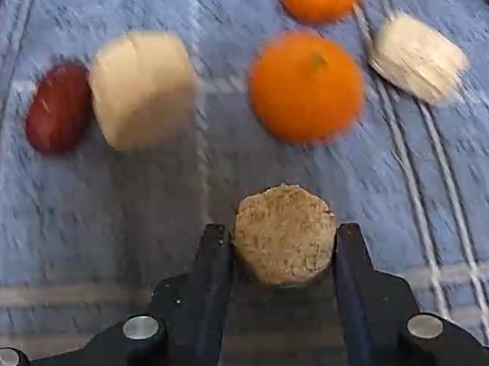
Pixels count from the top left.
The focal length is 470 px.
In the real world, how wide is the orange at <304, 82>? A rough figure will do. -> 4 cm
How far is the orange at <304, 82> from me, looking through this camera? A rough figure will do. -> 14 cm
